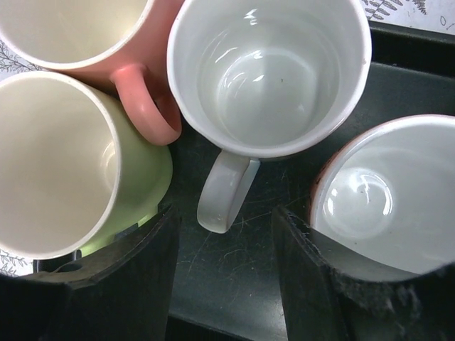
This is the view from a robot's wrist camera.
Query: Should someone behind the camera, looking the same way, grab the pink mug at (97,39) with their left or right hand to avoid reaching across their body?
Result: left
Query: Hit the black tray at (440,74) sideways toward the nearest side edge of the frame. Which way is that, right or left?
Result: right
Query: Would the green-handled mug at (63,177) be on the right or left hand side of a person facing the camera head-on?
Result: right
